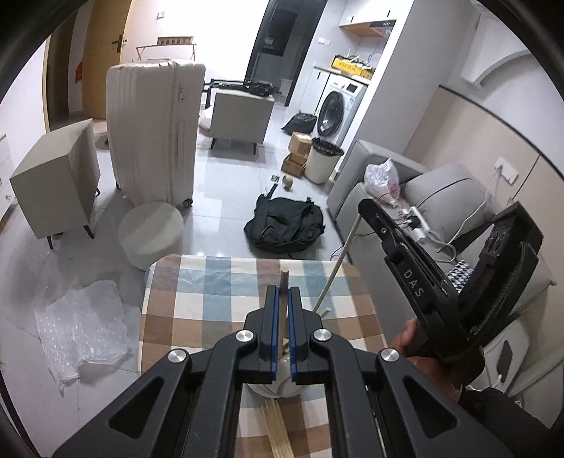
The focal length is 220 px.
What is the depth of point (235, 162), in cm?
149.8
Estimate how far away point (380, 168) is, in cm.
94.4
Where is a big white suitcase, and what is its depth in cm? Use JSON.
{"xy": [153, 99], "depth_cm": 52.2}
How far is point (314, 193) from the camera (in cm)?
148.2
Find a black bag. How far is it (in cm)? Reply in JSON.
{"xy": [284, 224], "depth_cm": 107.0}
